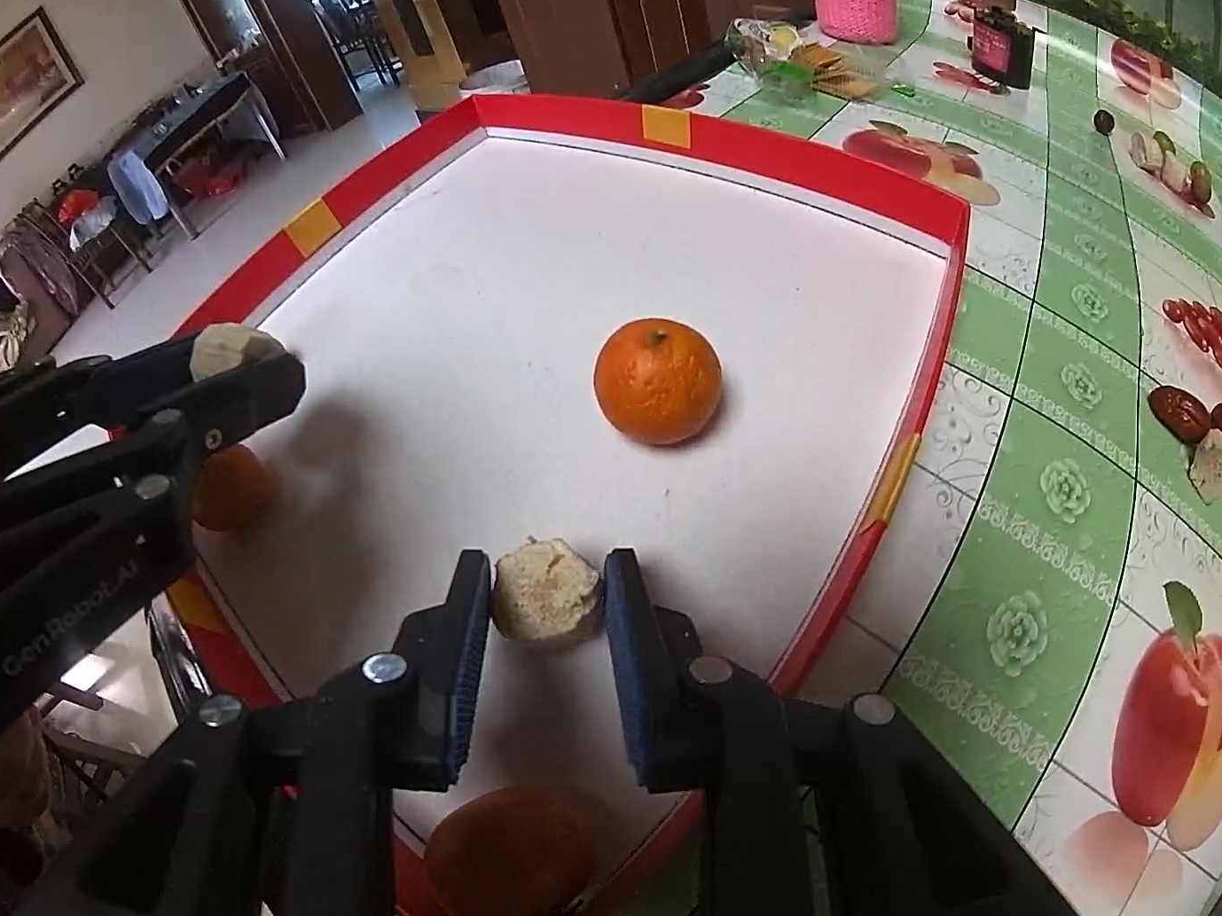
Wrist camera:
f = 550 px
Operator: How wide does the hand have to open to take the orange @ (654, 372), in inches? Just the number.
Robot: 1.3
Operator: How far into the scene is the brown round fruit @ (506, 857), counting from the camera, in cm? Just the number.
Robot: 7.4
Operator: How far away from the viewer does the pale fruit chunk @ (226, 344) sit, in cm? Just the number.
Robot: 13.4
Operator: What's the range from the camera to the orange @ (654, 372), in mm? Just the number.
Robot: 126
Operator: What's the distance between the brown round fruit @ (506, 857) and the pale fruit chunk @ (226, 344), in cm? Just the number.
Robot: 14.2
